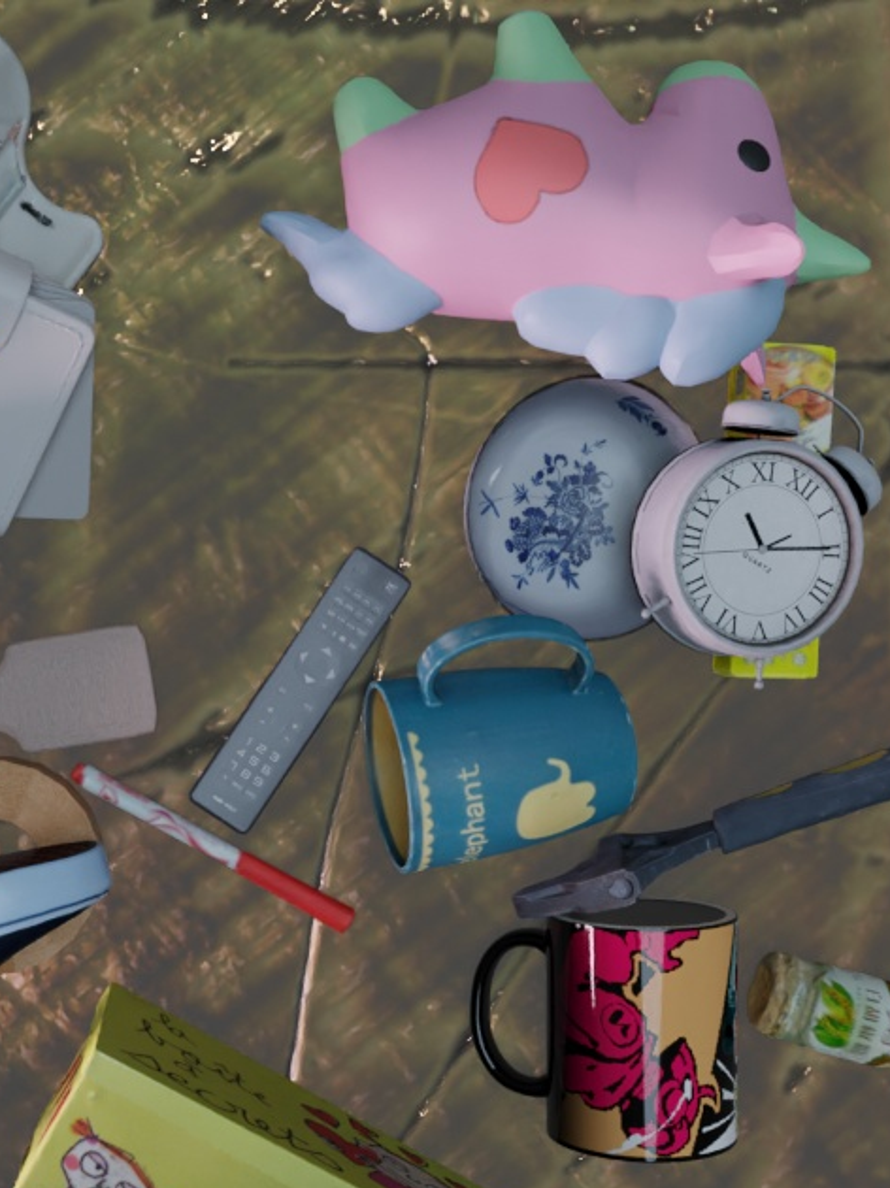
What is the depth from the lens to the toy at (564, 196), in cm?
71.8
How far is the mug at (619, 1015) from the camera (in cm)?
76.0
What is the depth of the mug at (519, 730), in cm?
73.6
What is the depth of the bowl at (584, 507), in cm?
75.6
